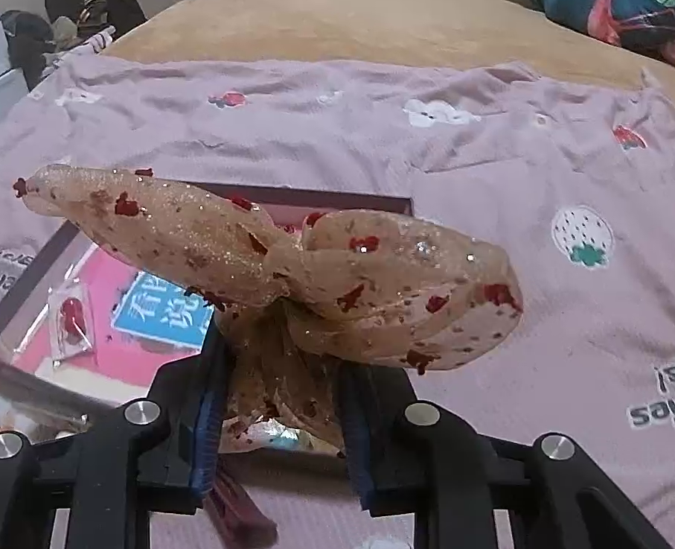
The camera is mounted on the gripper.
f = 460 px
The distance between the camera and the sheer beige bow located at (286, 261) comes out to 3.3 inches.
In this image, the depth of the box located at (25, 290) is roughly 12.6 inches.
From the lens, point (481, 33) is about 34.0 inches away.
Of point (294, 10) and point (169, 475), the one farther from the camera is point (294, 10).
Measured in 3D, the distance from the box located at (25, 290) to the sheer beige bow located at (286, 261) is 13.5 inches.
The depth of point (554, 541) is 2.1 inches.
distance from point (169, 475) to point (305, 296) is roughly 1.6 inches
